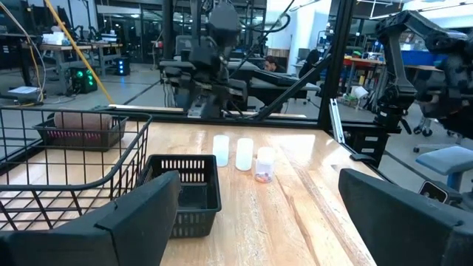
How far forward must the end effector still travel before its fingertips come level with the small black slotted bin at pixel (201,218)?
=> I'd say 14.3 cm.
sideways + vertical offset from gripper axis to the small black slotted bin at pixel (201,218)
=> Go 5.6 cm left and 13.9 cm down.
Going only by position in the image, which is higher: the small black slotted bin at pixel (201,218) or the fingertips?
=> The fingertips are higher in the image.
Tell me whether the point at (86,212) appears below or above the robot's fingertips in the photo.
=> The point at (86,212) appears below the robot's fingertips in the photo.
